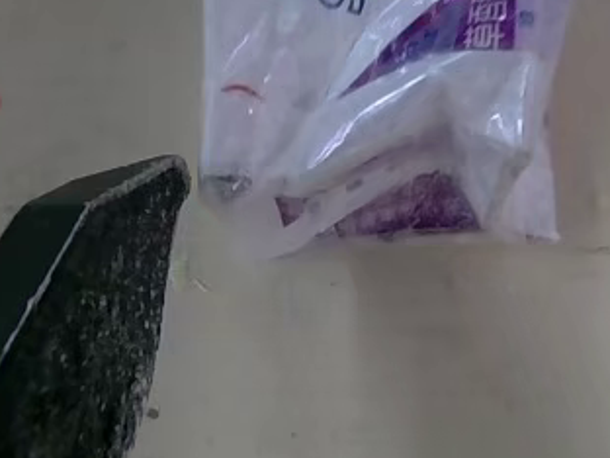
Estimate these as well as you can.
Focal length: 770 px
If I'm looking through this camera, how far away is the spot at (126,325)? 0.086 m.
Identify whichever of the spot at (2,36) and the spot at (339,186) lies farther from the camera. The spot at (2,36).
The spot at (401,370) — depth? 0.130 m.
